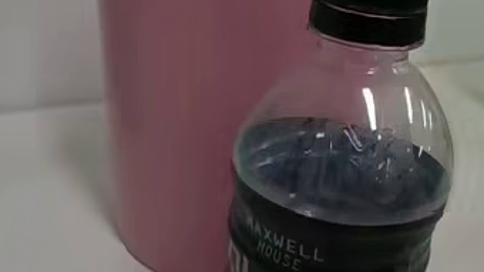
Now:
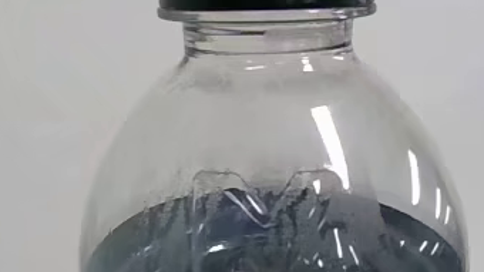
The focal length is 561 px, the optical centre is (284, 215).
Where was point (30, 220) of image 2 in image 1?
out of view
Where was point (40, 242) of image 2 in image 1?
out of view
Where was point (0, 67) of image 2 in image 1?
out of view
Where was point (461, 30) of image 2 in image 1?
out of view
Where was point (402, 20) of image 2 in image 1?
out of view
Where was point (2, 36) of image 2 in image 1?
out of view
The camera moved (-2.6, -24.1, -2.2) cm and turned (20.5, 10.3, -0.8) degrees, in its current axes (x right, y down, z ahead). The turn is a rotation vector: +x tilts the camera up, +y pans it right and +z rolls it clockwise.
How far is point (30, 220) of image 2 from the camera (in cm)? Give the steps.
In image 1: out of view, so can't triangulate
Estimated depth: about 40.3 cm
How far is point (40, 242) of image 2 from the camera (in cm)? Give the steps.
In image 1: out of view, so can't triangulate
Estimated depth: about 41.1 cm
